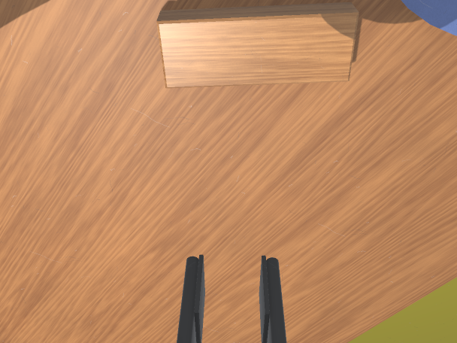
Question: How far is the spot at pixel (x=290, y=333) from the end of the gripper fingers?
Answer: 377 millimetres

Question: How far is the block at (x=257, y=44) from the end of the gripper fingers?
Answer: 165 millimetres

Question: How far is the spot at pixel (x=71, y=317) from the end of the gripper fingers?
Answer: 384 millimetres

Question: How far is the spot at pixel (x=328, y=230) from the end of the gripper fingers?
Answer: 262 millimetres

